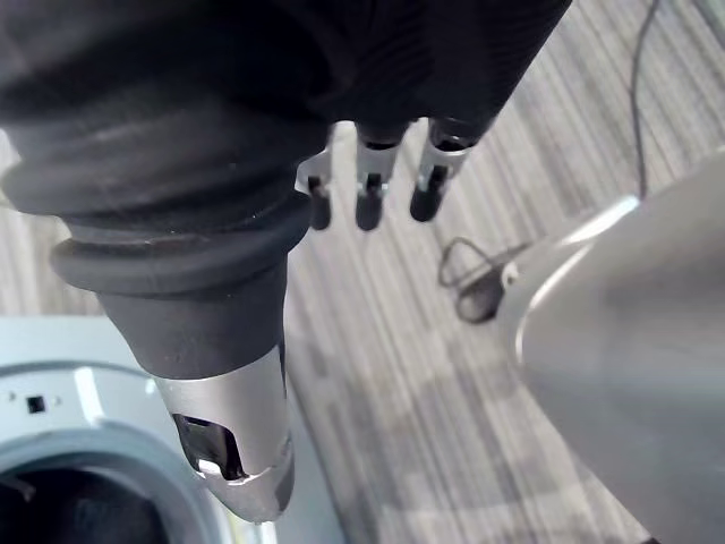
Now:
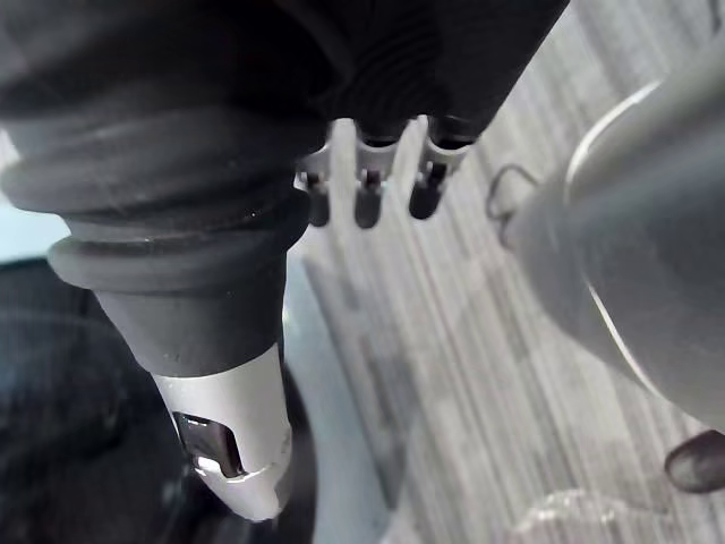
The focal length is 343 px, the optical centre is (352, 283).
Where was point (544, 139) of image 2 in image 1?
[494, 222]
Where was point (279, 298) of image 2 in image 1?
on the gripper
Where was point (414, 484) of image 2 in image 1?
out of view
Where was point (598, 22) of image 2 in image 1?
[537, 120]
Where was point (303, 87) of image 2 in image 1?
on the gripper
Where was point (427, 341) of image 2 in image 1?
[394, 411]
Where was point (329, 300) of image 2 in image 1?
[295, 370]
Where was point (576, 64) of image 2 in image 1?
[518, 156]
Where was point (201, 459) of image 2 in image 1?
on the gripper
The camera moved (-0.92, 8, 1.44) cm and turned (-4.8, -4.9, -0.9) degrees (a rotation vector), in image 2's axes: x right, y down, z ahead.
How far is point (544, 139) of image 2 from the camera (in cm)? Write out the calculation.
Same point in image 1: (494, 222)
Lens distortion: small
Without the rotation = (494, 222) rotated by (4.8, 4.9, 0.9) degrees = (534, 191)
Parallax in y = 191 - 139 = 52 px
Pixels from centre = 191 - 283 = -92 px
Depth = (focal length * move down - pixels from centre * move ahead) / parallax = (343 * 8 - (-92) * 1.44) / 52 = (2744 - (-132.48)) / 52 = 2876.48 / 52 = 55.3 cm
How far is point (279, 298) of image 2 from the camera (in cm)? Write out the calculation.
Same point in image 1: it moves with the camera, so can't triangulate
Depth ≈ 6.9 cm
